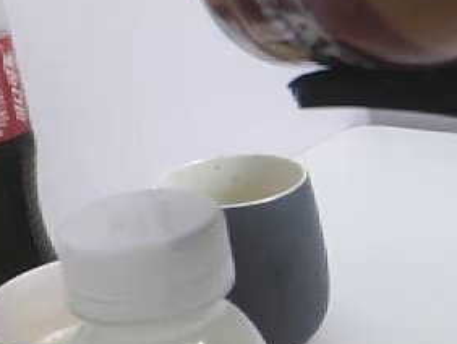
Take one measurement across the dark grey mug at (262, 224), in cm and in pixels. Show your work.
True size ≈ 10.5 cm
Edge pixels: (222, 155), (322, 324)
Apparent size = √((322 - 222)² + (324 - 155)²) = 196 px
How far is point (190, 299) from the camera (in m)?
0.178
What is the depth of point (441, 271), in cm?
46.3
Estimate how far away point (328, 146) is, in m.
0.704
